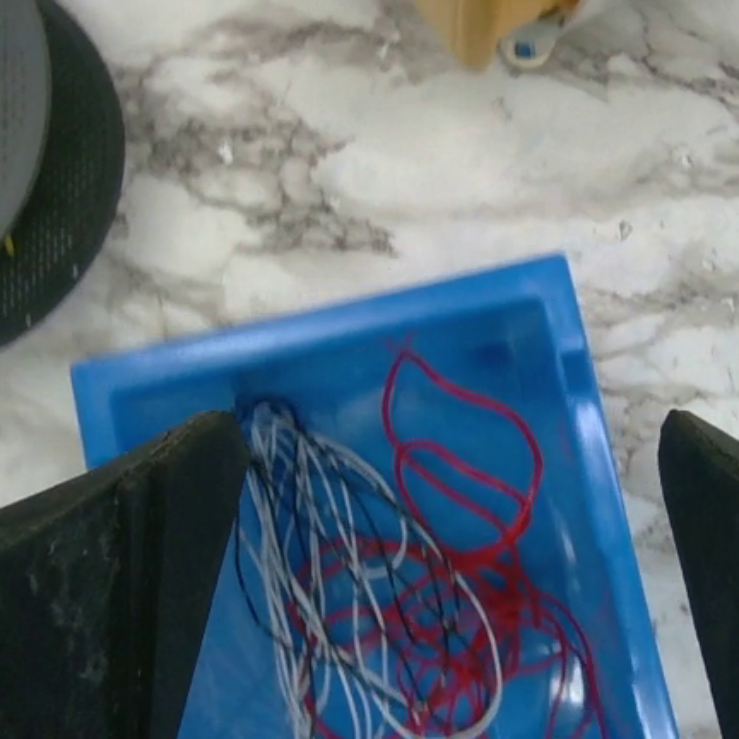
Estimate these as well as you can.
### For the quickest grab of the blue bin at 491,324, should the gripper parked at the right or left edge of the picture be used? Return JSON.
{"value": "right"}

### Which image direction, right or left, takes a centred tool toward the black perforated spool at 23,284? Return JSON.
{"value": "left"}

